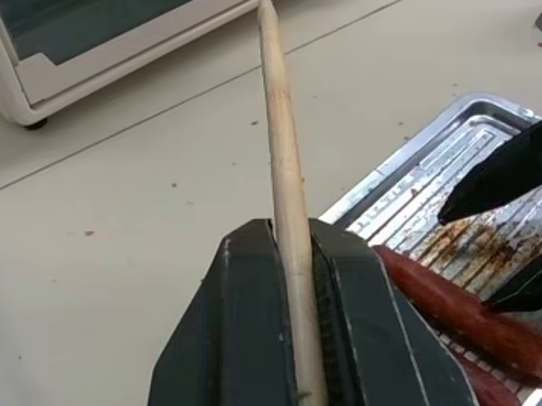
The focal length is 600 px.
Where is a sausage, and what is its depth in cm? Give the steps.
Position in the image: (454, 310)
Edge pixels: (454, 335), (476, 299)
Apparent span = √((476 − 454)² + (335 − 299)²) = 42 px
True span ≈ 1.9 cm
Depth = focal length × true span ÷ apparent span = 600 × 1.9 ÷ 42 = 27.1 cm
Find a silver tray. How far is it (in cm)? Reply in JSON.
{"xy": [390, 209], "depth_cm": 31.6}
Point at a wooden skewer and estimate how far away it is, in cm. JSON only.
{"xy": [293, 231], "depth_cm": 8.5}
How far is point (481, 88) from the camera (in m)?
0.384
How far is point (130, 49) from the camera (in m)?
0.398
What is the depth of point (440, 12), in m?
0.457
